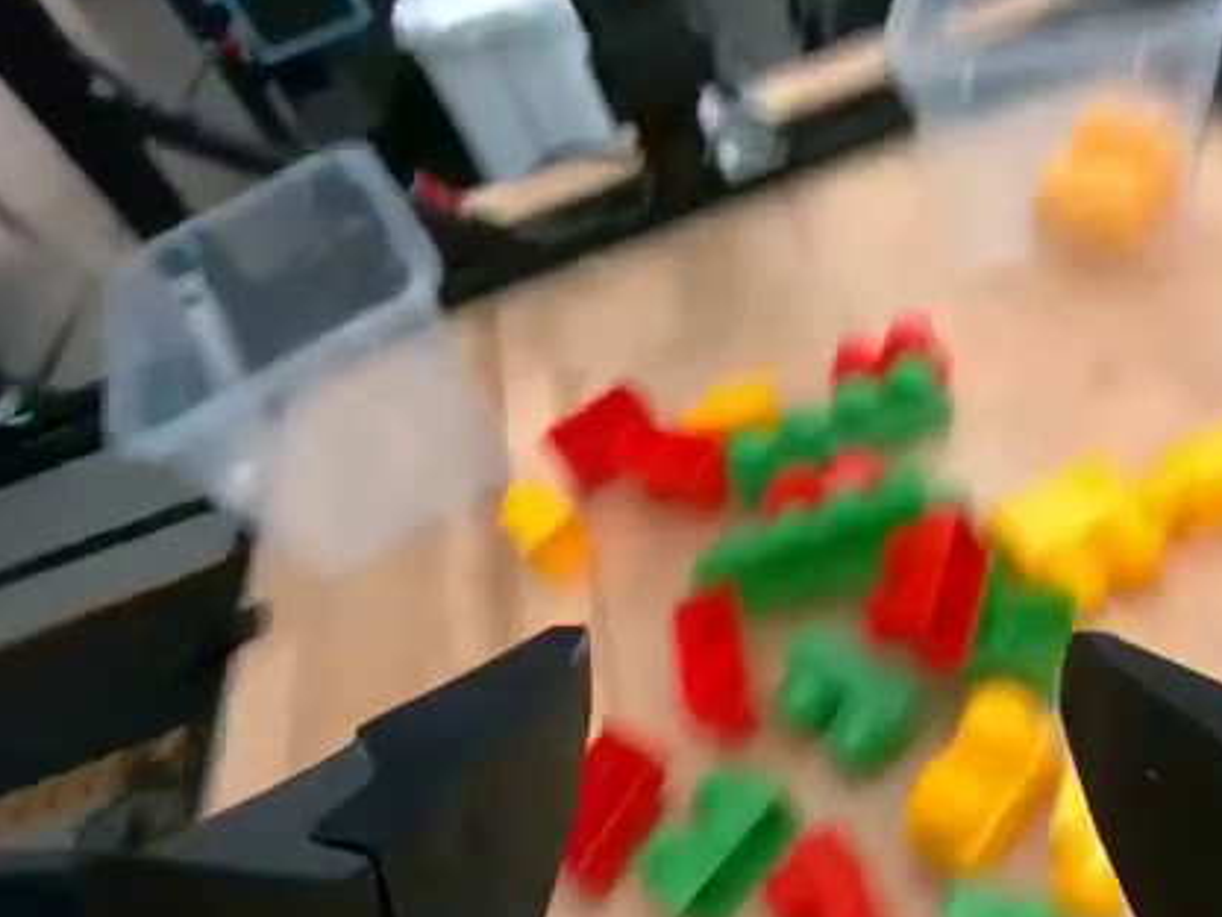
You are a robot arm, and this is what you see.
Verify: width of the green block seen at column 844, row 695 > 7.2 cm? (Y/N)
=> N
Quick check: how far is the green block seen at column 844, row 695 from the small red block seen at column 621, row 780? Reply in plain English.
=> Roughly 10.1 cm in a straight line.
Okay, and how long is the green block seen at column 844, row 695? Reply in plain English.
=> Somewhere around 6.1 cm.
